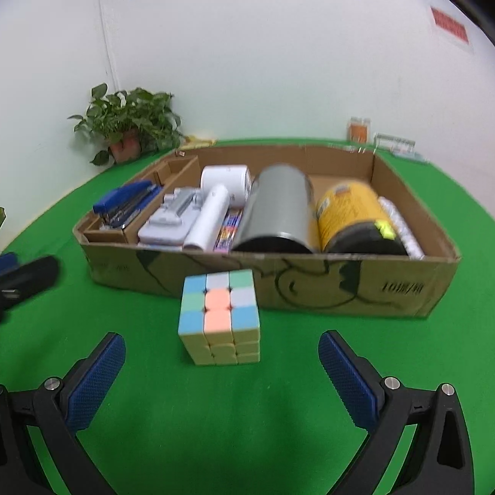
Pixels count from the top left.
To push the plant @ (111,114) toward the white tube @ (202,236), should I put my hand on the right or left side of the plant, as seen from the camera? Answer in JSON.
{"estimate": "left"}
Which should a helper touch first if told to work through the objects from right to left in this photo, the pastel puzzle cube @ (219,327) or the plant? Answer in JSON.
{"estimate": "the pastel puzzle cube"}
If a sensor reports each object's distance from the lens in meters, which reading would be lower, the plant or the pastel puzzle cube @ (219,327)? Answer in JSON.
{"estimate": "the pastel puzzle cube"}
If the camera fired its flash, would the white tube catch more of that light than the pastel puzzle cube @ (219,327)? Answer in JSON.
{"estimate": "no"}
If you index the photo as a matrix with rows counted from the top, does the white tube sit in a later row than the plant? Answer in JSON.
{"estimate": "yes"}
